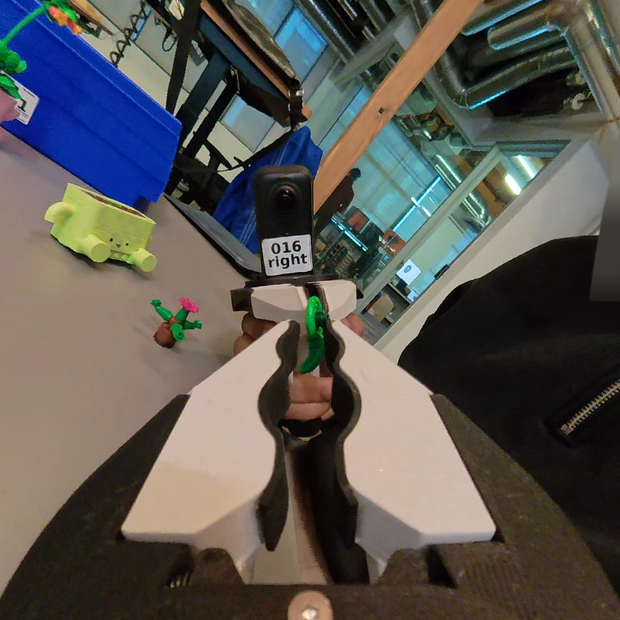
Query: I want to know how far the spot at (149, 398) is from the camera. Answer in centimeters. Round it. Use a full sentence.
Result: The camera sees the spot at (149, 398) at a depth of 22 centimeters.
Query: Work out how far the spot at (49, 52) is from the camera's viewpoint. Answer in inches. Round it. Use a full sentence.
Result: From the lens, the spot at (49, 52) is about 15 inches away.
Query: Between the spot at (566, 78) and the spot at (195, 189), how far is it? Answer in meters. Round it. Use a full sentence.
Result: The direct distance between the spot at (195, 189) and the spot at (566, 78) works out to 3.10 meters.
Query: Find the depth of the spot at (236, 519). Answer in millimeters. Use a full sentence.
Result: The spot at (236, 519) sits 62 millimeters from the camera.
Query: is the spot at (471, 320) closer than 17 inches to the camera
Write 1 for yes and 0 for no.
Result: 1
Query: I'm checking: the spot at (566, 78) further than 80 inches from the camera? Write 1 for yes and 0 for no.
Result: 1
